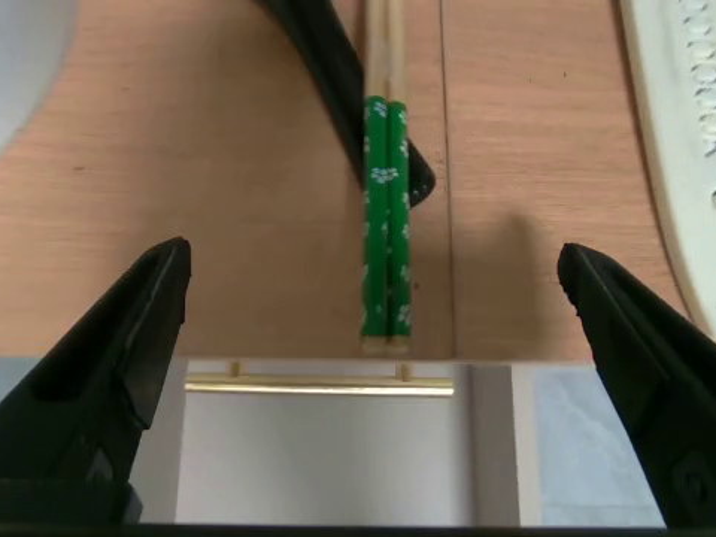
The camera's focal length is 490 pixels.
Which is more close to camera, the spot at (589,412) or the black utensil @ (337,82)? The black utensil @ (337,82)
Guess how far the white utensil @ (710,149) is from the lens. 17.0 centimetres
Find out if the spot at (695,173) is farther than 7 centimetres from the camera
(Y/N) Y
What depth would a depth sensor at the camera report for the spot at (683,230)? 16.5 centimetres
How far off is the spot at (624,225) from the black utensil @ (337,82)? 11.1 centimetres
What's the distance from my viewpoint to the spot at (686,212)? 16.6 centimetres
